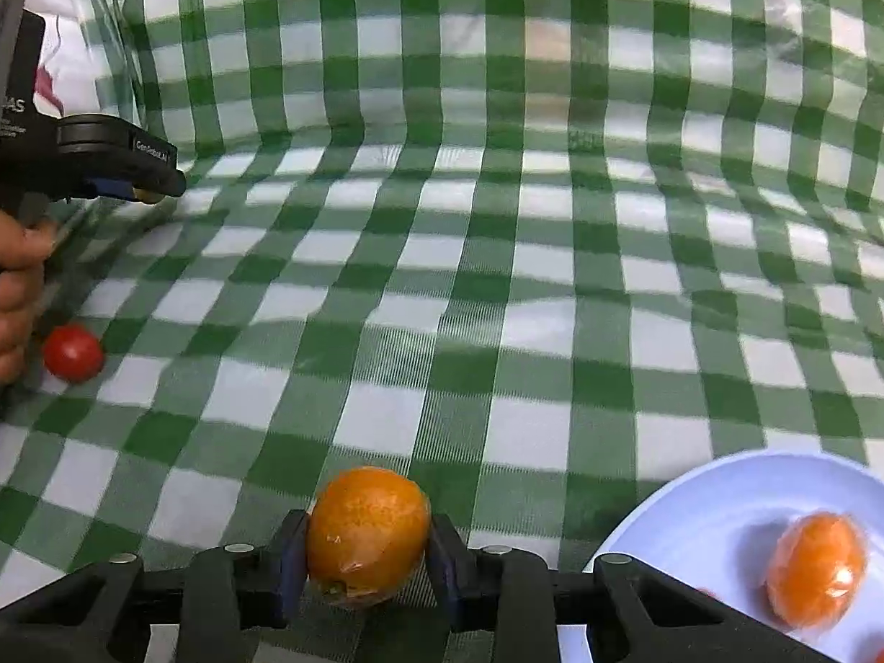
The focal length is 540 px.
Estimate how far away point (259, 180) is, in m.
0.374
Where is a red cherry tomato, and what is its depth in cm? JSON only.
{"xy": [73, 352], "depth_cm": 24.2}
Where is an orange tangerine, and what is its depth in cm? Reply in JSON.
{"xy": [366, 535], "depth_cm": 12.3}
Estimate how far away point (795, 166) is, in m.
0.288
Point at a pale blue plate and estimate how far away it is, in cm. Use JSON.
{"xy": [719, 521], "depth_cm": 15.6}
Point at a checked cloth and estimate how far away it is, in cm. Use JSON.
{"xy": [518, 240], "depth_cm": 28.5}
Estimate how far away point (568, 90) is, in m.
0.322
